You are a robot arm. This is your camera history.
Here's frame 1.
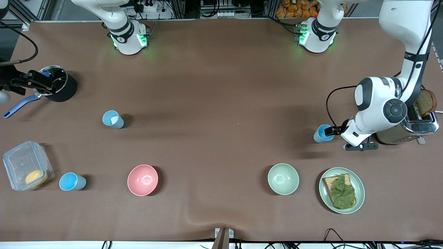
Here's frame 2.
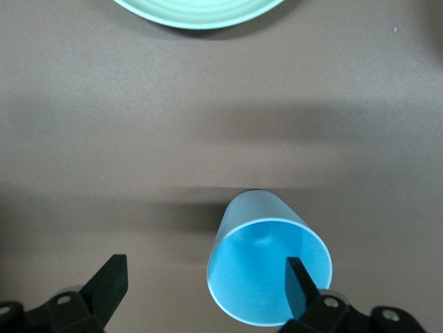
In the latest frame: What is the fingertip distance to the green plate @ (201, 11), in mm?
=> Roughly 180 mm.
